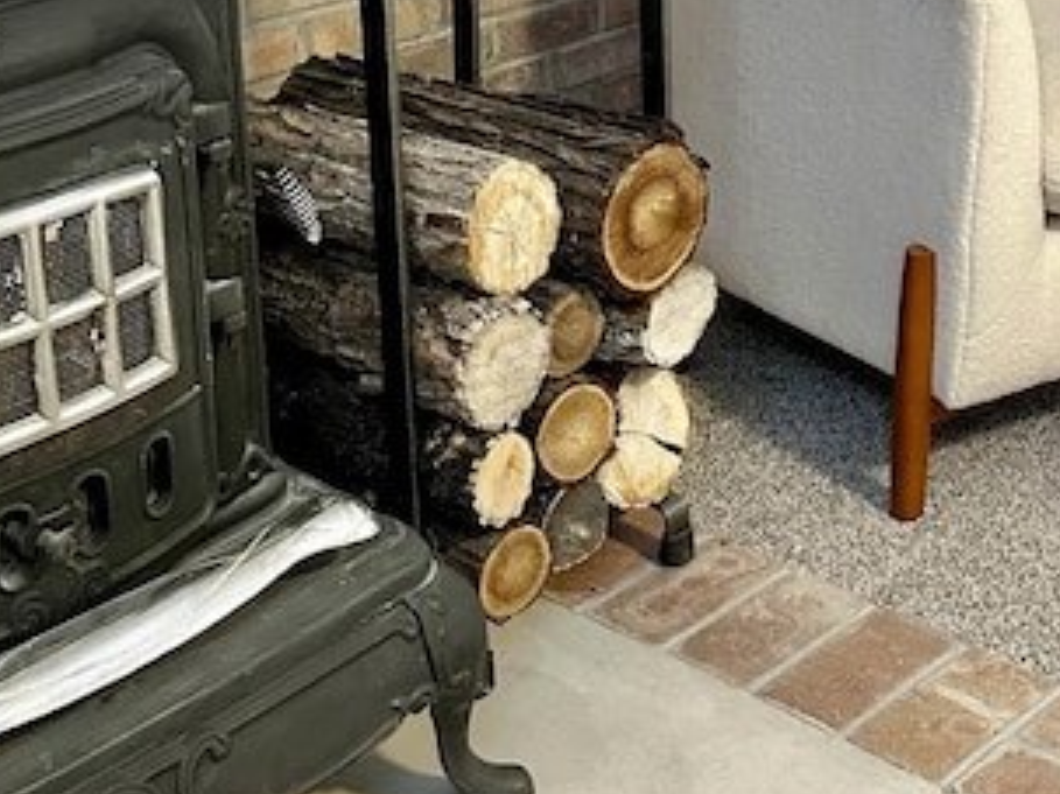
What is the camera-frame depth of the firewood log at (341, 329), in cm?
208.0
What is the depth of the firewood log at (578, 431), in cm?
216.4
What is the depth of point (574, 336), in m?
2.152
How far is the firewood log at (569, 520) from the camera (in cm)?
220.9
